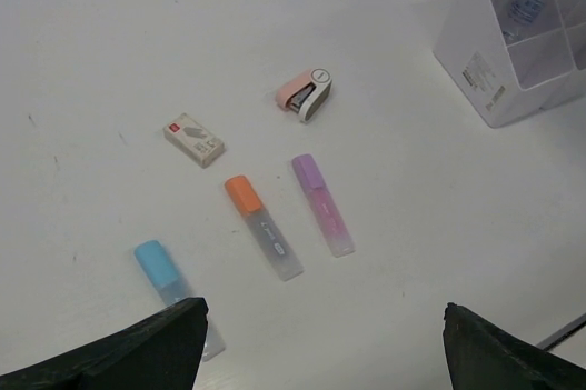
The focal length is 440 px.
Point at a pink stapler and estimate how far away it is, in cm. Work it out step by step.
Position in the image: (307, 91)
Endpoints: (290, 109), (322, 69)
Span in pixels = sqrt((322 - 290)^2 + (109 - 69)^2) = 51 px
Physical span ≈ 5.9 cm
Distance from the camera = focal length * physical span / span in pixels = 440 * 5.9 / 51 = 50.9 cm
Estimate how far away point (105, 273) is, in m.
0.39
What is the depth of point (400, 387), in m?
0.41
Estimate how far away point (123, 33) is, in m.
0.49
